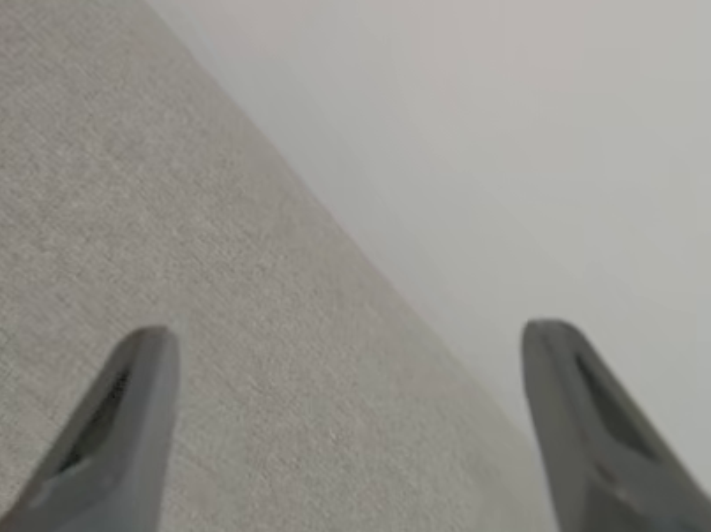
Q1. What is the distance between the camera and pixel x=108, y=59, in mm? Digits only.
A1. 300

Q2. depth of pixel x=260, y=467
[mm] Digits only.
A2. 258

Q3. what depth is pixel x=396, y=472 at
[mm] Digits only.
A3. 308

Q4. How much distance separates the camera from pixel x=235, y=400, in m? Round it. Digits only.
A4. 0.26

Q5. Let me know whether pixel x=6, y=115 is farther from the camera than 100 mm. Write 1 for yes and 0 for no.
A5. 1

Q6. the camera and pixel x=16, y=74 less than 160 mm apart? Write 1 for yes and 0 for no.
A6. 0

